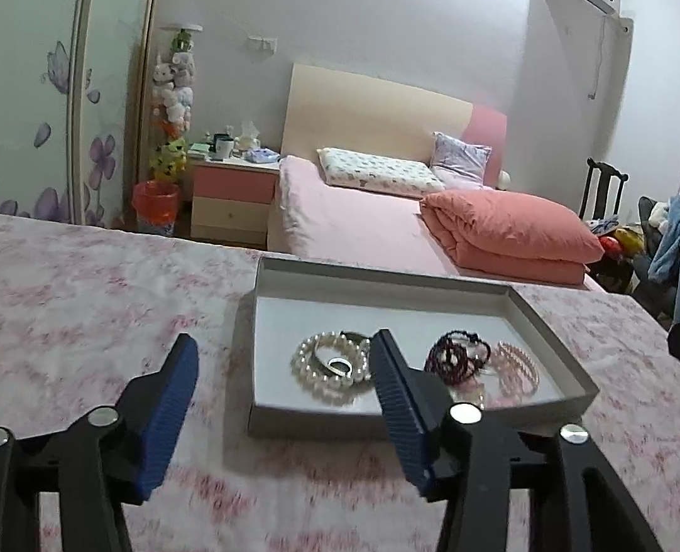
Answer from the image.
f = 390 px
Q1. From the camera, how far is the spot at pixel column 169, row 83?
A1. 172.9 centimetres.

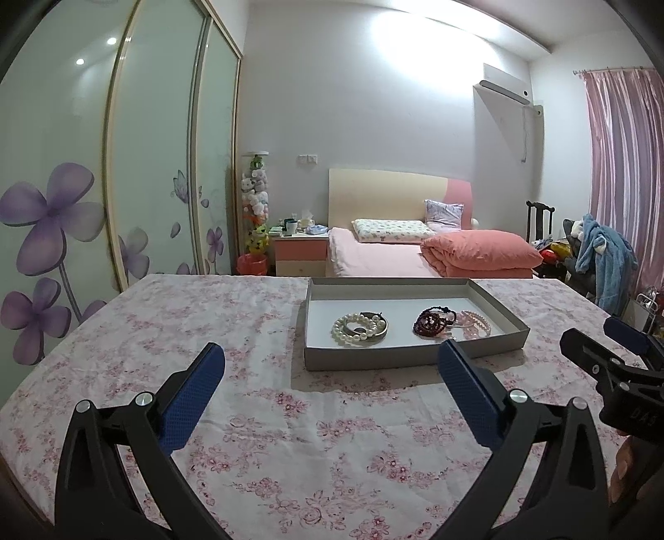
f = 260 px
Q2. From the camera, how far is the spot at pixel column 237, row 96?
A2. 189.6 centimetres.

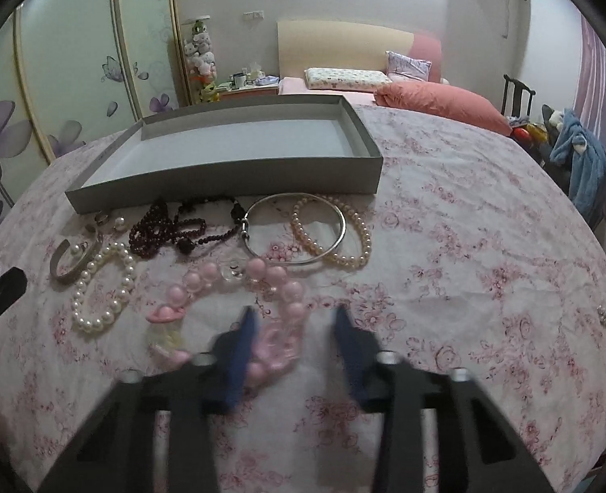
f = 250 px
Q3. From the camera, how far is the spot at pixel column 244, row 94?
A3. 161.7 centimetres.

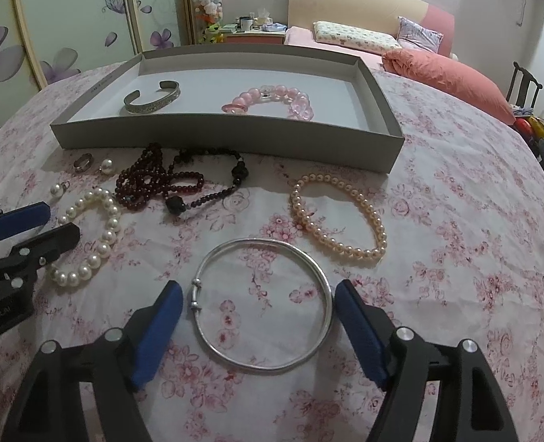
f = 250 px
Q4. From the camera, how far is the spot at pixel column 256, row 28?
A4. 149.7 centimetres.

